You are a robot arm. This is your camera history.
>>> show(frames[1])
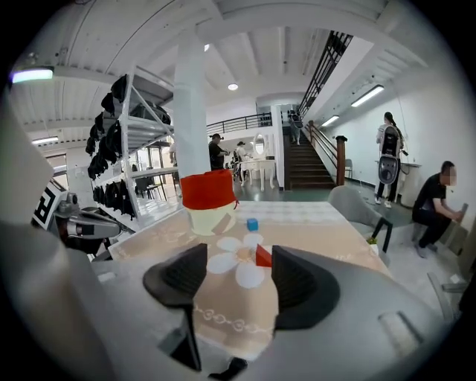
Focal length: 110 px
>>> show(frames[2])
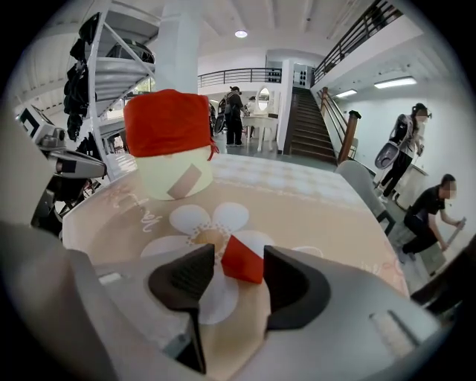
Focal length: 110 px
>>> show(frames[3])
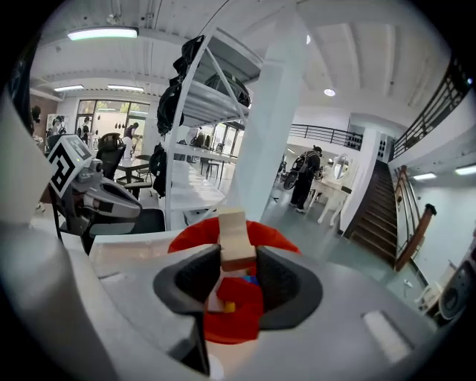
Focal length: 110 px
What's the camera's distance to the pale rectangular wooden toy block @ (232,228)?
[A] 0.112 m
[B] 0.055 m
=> [A]
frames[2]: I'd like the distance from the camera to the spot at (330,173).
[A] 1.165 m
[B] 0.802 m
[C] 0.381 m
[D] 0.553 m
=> [C]
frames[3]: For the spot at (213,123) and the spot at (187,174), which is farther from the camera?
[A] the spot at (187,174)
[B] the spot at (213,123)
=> [A]
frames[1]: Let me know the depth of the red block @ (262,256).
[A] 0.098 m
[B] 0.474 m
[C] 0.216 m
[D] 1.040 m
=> [C]
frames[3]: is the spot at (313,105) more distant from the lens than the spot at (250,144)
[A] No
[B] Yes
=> [B]
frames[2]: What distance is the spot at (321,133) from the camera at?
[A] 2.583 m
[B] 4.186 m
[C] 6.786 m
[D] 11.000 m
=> [A]
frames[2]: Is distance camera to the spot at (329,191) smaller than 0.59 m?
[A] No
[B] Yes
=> [B]
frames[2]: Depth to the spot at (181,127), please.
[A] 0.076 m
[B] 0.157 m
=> [B]
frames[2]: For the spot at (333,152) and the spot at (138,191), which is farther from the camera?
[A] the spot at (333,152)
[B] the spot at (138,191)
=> [A]
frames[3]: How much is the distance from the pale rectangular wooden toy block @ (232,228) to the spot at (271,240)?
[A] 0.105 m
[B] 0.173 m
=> [A]
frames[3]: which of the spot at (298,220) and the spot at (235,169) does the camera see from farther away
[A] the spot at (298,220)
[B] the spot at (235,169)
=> [A]
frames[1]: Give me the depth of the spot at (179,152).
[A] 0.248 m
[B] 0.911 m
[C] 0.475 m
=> [B]
